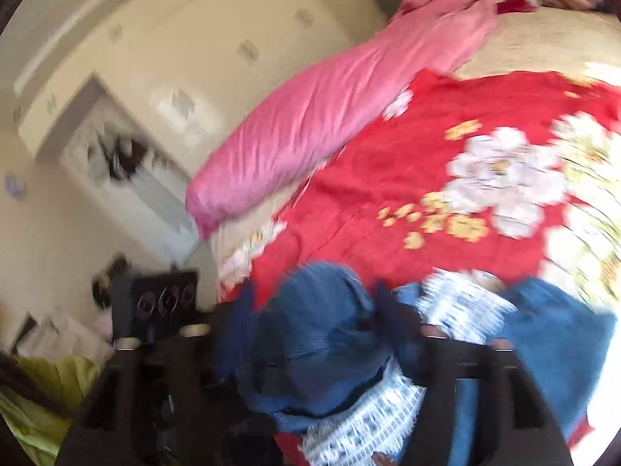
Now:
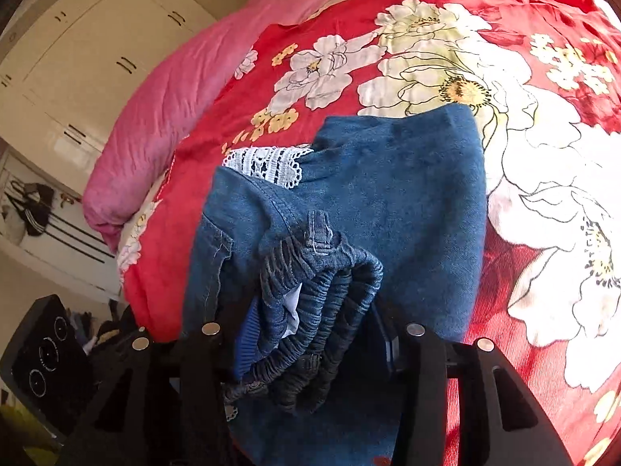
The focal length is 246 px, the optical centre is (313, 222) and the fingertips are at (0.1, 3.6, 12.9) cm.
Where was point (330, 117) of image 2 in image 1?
[531, 276]
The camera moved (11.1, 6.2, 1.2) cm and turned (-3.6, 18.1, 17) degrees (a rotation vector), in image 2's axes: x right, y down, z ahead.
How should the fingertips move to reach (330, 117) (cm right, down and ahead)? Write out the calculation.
In image 1: (531, 276)
Lens distortion: too large to triangulate
Depth by eye ≈ 16.2 cm
Right of the camera ≈ 1.1 cm
Down from the camera ≈ -7.4 cm
Offset = (right, down, depth) − fingertips = (1.1, -7.4, 16.2) − (0.1, 3.6, 12.9) = (1.0, -11.0, 3.3) cm
Would the fingertips close on that exact spot? no
